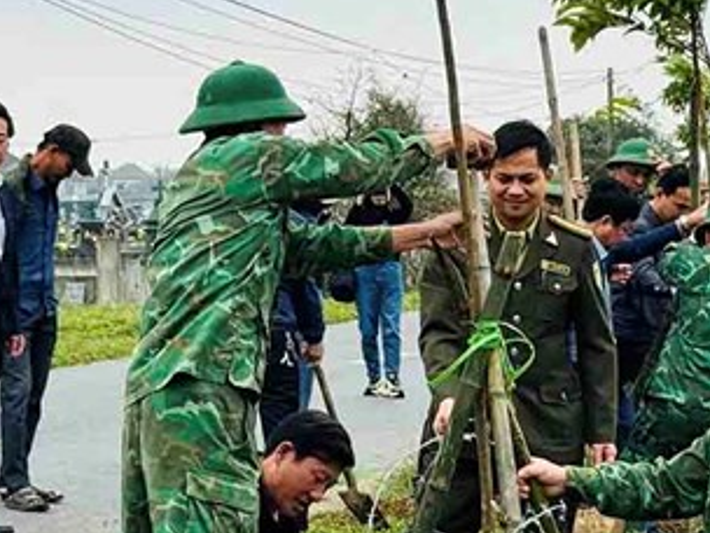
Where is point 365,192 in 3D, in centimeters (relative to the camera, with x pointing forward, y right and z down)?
(465, 3, -18)

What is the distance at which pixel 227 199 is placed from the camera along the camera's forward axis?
4780mm

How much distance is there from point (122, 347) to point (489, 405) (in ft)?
58.2

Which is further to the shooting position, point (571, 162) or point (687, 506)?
point (571, 162)

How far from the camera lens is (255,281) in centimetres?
480

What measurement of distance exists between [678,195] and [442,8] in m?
4.80

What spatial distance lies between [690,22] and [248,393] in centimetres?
711

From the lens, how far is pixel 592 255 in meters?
6.49

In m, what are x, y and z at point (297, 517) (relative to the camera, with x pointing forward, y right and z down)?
(5.22, -0.16, 0.68)

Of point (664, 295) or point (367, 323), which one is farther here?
point (367, 323)

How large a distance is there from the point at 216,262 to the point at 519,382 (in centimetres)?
195

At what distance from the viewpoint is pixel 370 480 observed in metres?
11.2

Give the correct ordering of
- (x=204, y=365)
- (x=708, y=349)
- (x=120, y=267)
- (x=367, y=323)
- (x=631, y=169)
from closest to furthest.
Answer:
(x=204, y=365)
(x=708, y=349)
(x=631, y=169)
(x=367, y=323)
(x=120, y=267)

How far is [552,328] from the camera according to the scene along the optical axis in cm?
645

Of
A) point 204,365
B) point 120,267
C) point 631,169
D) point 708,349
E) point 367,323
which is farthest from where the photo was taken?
point 120,267

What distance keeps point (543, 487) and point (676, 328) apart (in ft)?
11.1

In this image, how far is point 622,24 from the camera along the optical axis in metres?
9.17

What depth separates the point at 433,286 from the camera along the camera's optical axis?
21.3 feet

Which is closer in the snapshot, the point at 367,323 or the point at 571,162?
the point at 571,162

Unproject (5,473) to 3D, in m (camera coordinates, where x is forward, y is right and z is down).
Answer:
(10.29, -1.87, 1.11)

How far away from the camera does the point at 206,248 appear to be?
4766mm

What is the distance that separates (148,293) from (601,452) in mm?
2099

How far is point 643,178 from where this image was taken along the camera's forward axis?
32.2ft
